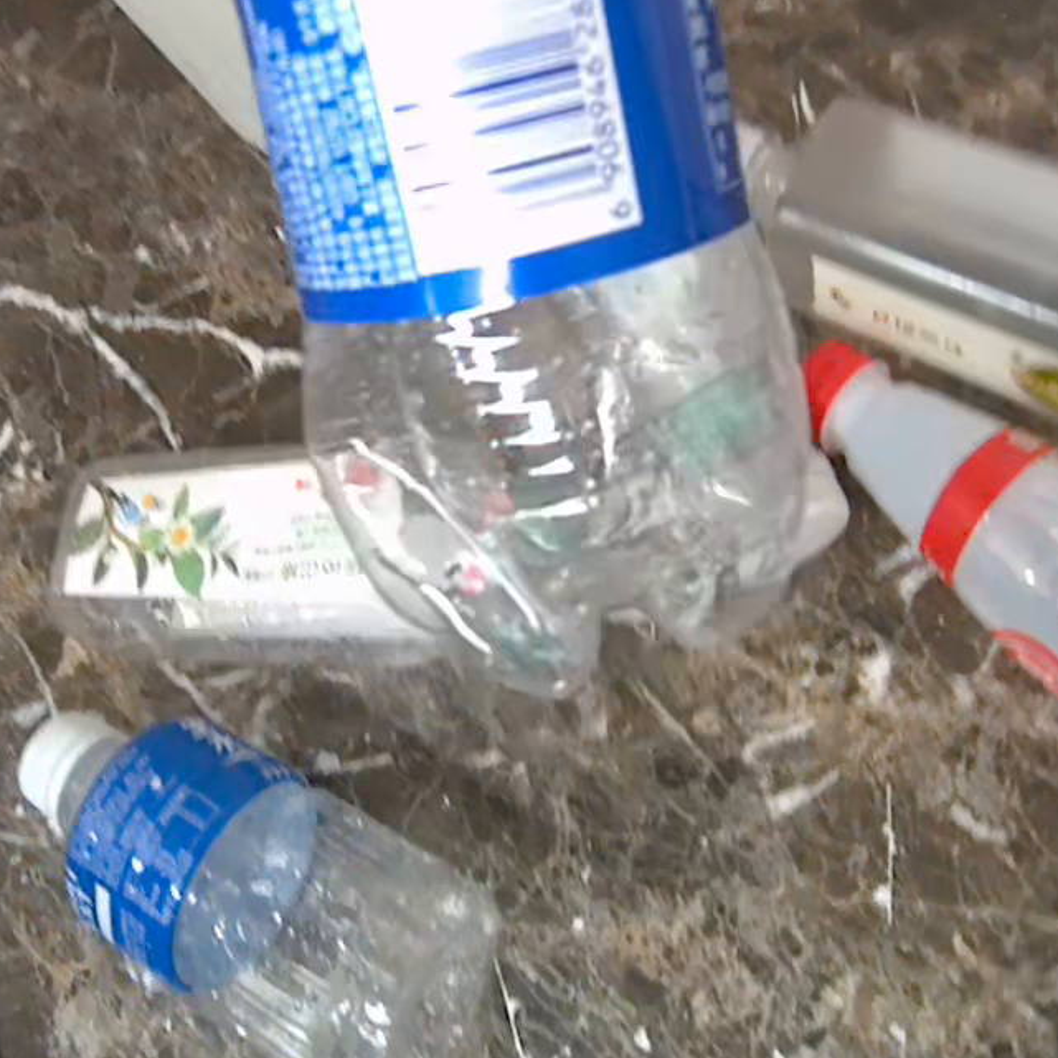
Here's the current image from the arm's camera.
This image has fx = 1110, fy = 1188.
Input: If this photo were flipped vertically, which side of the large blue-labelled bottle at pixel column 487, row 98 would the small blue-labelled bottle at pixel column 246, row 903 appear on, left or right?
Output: left
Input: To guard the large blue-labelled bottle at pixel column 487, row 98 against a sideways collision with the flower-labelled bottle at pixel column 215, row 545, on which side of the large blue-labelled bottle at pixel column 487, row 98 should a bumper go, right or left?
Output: left
